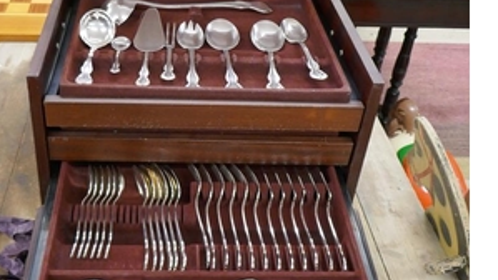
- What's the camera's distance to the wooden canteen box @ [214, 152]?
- about 105.3 centimetres
